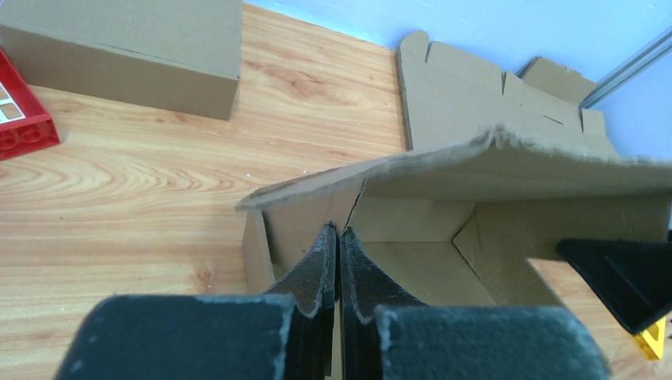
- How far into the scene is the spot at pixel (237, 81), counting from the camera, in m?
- 0.330 m
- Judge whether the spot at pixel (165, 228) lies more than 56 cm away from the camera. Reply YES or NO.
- NO
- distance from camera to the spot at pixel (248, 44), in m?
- 0.455 m
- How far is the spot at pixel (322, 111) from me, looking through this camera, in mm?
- 448 mm
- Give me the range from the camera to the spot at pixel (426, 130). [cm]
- 49.9 cm
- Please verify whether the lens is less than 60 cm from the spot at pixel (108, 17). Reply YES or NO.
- YES
